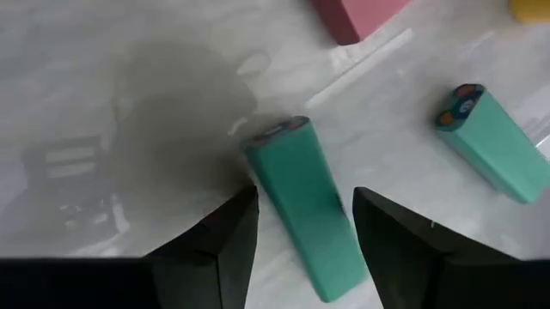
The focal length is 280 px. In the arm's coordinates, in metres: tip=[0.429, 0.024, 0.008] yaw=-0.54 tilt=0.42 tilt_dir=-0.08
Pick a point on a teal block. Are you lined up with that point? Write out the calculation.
Teal block: at (302, 217)
Spot straight below the gripper: (302, 202)
Gap right in the image ≈ -0.004 m
Gap up in the image ≈ -0.001 m
Image right, in the arm's axes = (cos(yaw), sin(yaw)) = (cos(-0.54), sin(-0.54)) = (0.858, -0.514)
Image up, in the arm's axes = (-sin(yaw), cos(yaw)) = (0.514, 0.858)
Move = gap right × image right + gap up × image up = -0.004 × (0.858, -0.514) + (-0.001) × (0.514, 0.858) = (-0.004, 0.001) m
Goal = tip + move = (0.429, 0.024) + (-0.004, 0.001) = (0.425, 0.025) m
Length of the move = √((-0.004)² + 0.001²) = 0.004 m
Lined up (within 0.02 m)? 0.004 < 0.02, so yes
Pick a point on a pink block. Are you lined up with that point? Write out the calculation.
Pink block: at (361, 15)
Spot straight below the gripper: (302, 202)
Gap right in the image ≈ 0.015 m
Gap up in the image ≈ 0.068 m
Image right, in the arm's axes = (cos(yaw), sin(yaw)) = (cos(-0.54), sin(-0.54)) = (0.858, -0.514)
Image up, in the arm's axes = (-sin(yaw), cos(yaw)) = (0.514, 0.858)
Move = gap right × image right + gap up × image up = 0.015 × (0.858, -0.514) + 0.068 × (0.514, 0.858) = (0.048, 0.051) m
Goal = tip + move = (0.429, 0.024) + (0.048, 0.051) = (0.477, 0.075) m
Length of the move = √(0.048² + 0.051²) = 0.070 m
Lined up (within 0.02 m)? 0.070 ≥ 0.02, so no
